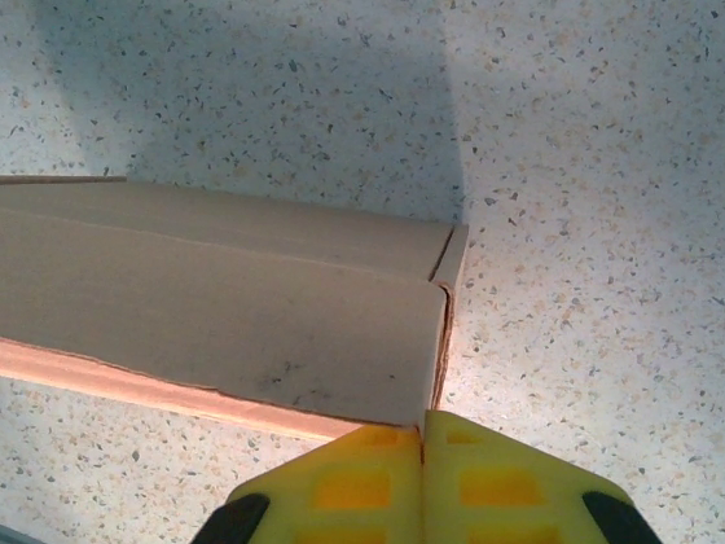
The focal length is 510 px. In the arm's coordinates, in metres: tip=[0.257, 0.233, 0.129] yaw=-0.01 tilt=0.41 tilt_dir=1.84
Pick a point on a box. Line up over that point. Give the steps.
Box: at (222, 311)
Where the gripper would land: (455, 315)
Gap right in the image ≈ -0.042 m
Gap up in the image ≈ 0.022 m
Image right, in the arm's axes = (cos(yaw), sin(yaw)) = (cos(-0.01), sin(-0.01)) = (1.000, -0.010)
Image up, in the arm's axes = (-sin(yaw), cos(yaw)) = (0.010, 1.000)
Move = gap right × image right + gap up × image up = -0.042 × (1.000, -0.010) + 0.022 × (0.010, 1.000) = (-0.042, 0.022) m
Target = tip + move = (0.257, 0.233) + (-0.042, 0.022) = (0.215, 0.255) m
Length of the move = √((-0.042)² + 0.022²) = 0.047 m
Lined up to begin with (within 0.02 m)? 0.047 ≥ 0.02, so no
